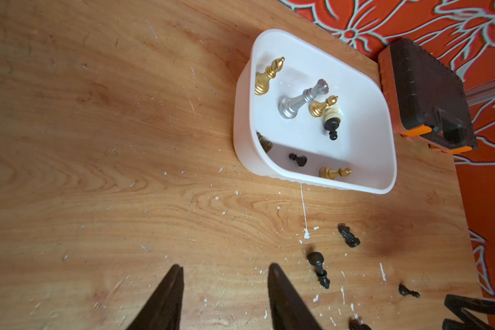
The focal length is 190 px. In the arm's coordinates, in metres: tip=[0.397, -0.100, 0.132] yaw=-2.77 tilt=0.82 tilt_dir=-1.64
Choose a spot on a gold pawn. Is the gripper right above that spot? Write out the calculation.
Gold pawn: at (317, 107)
Where the gripper would land: (177, 244)
Error right in the image ≈ 0.203 m
Error up in the image ≈ 0.180 m
Image right, in the arm's axes = (cos(yaw), sin(yaw)) = (cos(-2.77), sin(-2.77)) = (-0.932, -0.363)
Image up, in the arm's axes = (-sin(yaw), cos(yaw)) = (0.363, -0.932)
Move = error right * image right + error up * image up = 0.203 * (-0.932, -0.363) + 0.180 * (0.363, -0.932) = (-0.124, -0.241) m
Goal = tip + move = (0.397, -0.100) + (-0.124, -0.241) = (0.273, -0.341) m
Distance to move = sqrt((-0.124)^2 + (-0.241)^2) = 0.271 m
Lined up (within 0.02 m)? 0.271 >= 0.02, so no
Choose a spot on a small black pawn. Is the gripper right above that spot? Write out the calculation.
Small black pawn: at (315, 257)
Where the gripper would land: (177, 244)
Error right in the image ≈ 0.177 m
Error up in the image ≈ -0.024 m
Image right, in the arm's axes = (cos(yaw), sin(yaw)) = (cos(-2.77), sin(-2.77)) = (-0.932, -0.363)
Image up, in the arm's axes = (-sin(yaw), cos(yaw)) = (0.363, -0.932)
Move = error right * image right + error up * image up = 0.177 * (-0.932, -0.363) + (-0.024) * (0.363, -0.932) = (-0.174, -0.042) m
Goal = tip + move = (0.397, -0.100) + (-0.174, -0.042) = (0.223, -0.142) m
Distance to move = sqrt((-0.174)^2 + (-0.042)^2) = 0.179 m
Lined up (within 0.02 m)? 0.179 >= 0.02, so no
